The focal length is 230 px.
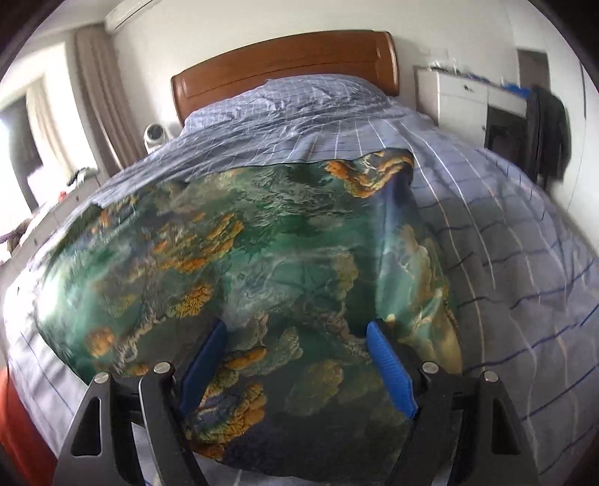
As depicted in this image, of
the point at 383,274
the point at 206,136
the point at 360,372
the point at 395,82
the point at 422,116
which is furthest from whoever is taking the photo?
the point at 395,82

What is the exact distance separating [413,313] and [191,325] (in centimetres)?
11.4

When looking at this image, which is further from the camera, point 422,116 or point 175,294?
point 422,116

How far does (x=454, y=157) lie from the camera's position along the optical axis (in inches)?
11.84

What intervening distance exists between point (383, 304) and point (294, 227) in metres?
0.072

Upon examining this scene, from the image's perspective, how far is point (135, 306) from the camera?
0.389ft

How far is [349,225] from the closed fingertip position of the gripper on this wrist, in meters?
0.069

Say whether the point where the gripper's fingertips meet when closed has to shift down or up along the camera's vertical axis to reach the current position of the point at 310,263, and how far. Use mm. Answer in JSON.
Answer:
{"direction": "up", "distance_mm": 34}

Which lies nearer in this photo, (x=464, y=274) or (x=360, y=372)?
(x=360, y=372)

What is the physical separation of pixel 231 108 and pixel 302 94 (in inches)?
19.36

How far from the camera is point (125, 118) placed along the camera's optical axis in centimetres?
156.9

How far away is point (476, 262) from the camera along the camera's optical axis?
161mm

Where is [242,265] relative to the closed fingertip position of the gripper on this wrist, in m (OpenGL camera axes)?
(-0.031, 0.033, -0.002)

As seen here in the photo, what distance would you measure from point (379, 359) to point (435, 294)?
0.046 meters

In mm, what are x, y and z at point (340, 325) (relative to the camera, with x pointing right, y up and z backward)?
(22, -32, -106)

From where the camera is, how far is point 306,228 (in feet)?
0.479

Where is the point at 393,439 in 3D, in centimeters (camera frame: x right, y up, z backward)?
(4.2, -7.6, -6.8)

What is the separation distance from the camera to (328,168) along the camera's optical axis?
0.627ft

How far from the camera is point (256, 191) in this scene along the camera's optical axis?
0.189 meters

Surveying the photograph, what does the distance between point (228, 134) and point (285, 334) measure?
0.886 m

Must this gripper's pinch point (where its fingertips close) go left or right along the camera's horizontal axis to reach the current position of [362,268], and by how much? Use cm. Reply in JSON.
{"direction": "right", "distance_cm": 3.6}

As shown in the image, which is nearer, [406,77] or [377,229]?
[377,229]

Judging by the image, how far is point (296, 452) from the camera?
71 millimetres

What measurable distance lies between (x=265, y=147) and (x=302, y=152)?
0.543ft

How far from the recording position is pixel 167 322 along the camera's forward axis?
111 mm

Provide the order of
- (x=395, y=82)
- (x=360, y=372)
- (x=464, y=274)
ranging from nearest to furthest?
(x=360, y=372), (x=464, y=274), (x=395, y=82)

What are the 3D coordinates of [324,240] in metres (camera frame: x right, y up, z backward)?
(0.018, 0.011, -0.138)
